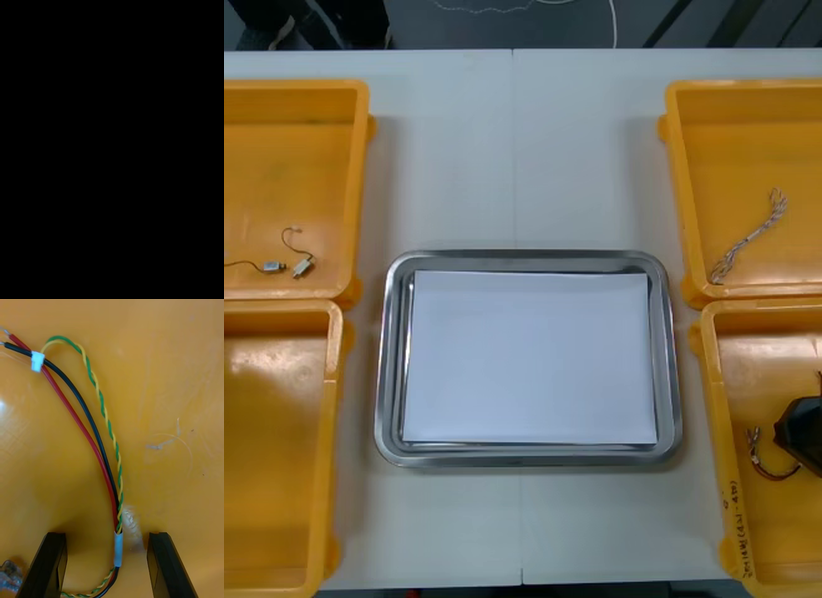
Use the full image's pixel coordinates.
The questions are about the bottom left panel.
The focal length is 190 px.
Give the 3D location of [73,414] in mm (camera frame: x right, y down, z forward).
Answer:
(-14, -13, 74)

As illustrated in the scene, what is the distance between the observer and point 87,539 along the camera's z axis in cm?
10.1

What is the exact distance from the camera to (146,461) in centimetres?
8.4

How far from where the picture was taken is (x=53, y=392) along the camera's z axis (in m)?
0.071

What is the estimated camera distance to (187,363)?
7.0 cm

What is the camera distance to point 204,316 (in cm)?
6.4

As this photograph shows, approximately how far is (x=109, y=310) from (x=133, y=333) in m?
0.011

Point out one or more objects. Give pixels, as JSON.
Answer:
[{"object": "cable", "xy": [117, 546]}]

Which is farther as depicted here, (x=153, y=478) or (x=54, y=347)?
(x=153, y=478)

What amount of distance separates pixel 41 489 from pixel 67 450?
0.081 ft

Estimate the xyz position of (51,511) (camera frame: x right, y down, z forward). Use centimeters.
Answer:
(-2.8, 3.2, 9.2)

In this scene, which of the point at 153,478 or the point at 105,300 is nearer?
the point at 105,300

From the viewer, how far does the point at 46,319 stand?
0.204 ft

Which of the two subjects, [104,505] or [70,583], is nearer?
[104,505]

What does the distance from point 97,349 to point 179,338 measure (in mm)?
30

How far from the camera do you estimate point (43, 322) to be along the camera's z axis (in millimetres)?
62

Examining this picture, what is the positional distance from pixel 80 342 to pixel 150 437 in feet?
0.150

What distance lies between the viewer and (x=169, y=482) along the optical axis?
0.089 m
